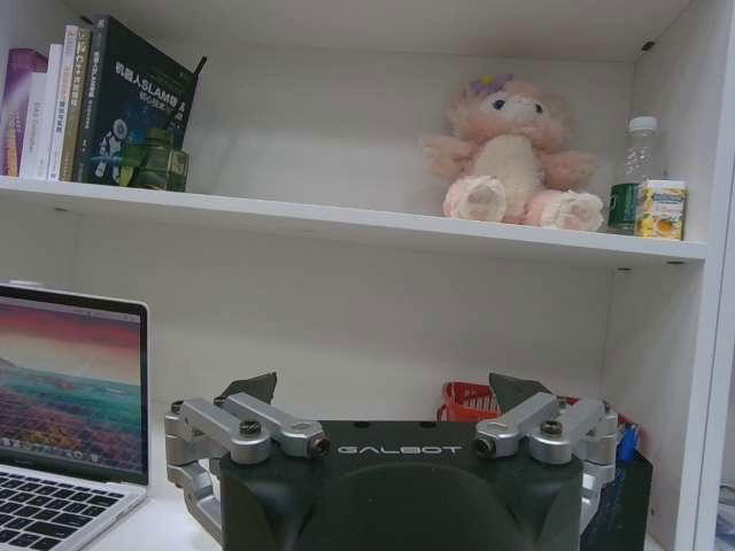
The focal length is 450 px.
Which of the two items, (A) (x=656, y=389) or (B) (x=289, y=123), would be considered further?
(B) (x=289, y=123)

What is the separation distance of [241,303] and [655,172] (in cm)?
66.5

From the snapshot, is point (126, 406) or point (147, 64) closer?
point (126, 406)

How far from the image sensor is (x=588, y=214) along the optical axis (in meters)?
0.542

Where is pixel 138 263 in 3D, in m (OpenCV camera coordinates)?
(-0.415, -0.030, 0.831)

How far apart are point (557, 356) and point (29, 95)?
2.991ft

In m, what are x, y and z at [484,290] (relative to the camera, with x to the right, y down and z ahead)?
(0.202, 0.019, 0.748)

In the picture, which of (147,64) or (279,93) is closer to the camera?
(147,64)

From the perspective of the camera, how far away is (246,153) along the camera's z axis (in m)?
0.810

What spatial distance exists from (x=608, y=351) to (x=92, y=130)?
85.2 cm

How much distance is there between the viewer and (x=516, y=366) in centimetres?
74.0

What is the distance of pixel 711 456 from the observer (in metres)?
0.483

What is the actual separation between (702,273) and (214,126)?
774mm

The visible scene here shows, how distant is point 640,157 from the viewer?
0.594 m

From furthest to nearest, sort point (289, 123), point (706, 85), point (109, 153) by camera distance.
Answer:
point (289, 123)
point (109, 153)
point (706, 85)

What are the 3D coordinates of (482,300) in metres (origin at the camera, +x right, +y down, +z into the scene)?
(0.200, 0.034, 0.748)

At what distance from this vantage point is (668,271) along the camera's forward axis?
1.842 ft

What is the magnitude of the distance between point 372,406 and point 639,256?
0.462 metres

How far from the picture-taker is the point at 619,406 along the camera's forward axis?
649 mm

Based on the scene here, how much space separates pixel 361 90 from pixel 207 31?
0.952 ft

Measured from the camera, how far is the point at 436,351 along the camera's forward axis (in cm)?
75.6

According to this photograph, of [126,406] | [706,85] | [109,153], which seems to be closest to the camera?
[126,406]

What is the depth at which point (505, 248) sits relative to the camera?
23.52 inches
